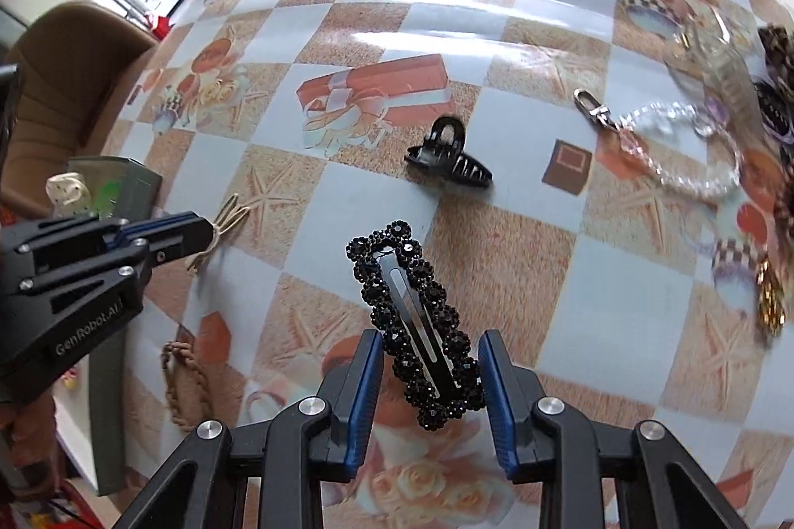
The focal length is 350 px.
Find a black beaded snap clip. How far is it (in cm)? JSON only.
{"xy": [411, 315], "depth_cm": 12.6}
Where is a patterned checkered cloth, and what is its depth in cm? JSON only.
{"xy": [364, 19], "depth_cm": 19.9}
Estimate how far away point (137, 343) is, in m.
0.19
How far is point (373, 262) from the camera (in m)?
0.14
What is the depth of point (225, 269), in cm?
18.2
